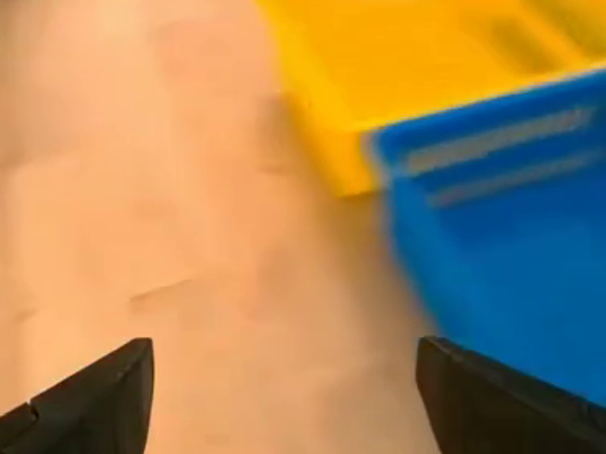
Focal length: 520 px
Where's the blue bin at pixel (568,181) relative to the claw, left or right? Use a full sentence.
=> Aligning the TCP with the blue bin at pixel (568,181) requires a shift to the right.
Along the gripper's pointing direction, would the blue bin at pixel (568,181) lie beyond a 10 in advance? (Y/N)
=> N
